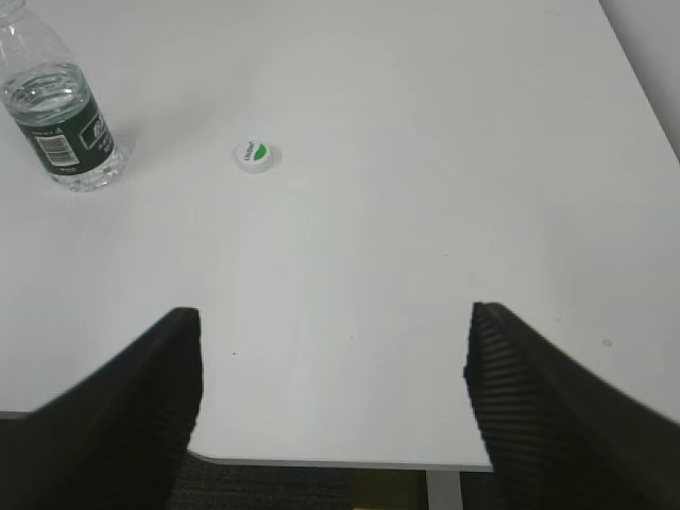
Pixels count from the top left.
Q1. Tell me the distance from the viewpoint to the table leg at pixel (444, 488). Give it in centimeters. Just the number.
A1. 38.6

Q2. Assess if the point at (417, 46) is at a larger distance from the camera than the point at (166, 235).
A2. yes

Q3. For this image, is the point at (562, 223) less than 100 cm away from the camera?
A3. yes

Q4. Tell me the distance from the viewpoint to the point at (336, 338). Give it in centimeters. Just the number.
A4. 37.3

